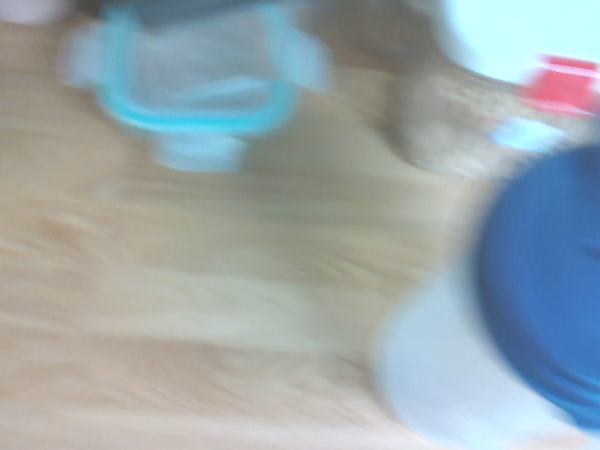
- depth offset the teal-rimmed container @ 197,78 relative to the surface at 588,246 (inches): 9
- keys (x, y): Not in view.
